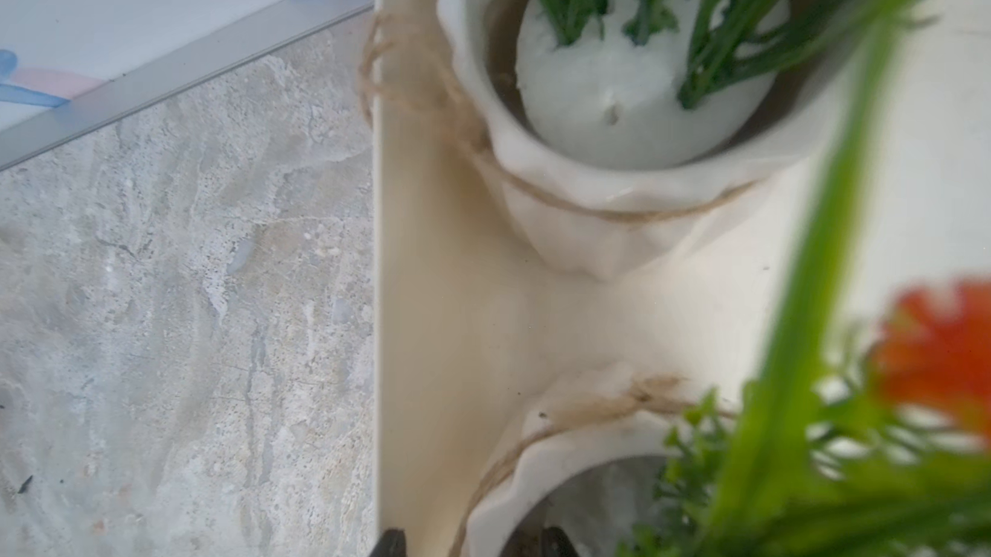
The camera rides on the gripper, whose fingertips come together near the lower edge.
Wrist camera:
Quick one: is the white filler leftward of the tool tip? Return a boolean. false
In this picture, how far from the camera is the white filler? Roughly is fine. 93 mm
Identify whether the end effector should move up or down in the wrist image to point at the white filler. up
